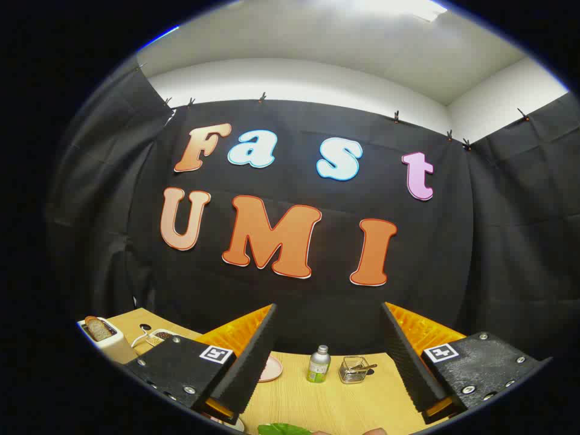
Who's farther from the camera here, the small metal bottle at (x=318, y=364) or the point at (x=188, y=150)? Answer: the point at (x=188, y=150)
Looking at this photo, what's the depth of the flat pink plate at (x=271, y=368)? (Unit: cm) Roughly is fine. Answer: about 48 cm
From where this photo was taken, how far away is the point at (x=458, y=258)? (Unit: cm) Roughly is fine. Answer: about 69 cm
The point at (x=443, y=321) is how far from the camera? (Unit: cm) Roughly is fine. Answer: about 61 cm
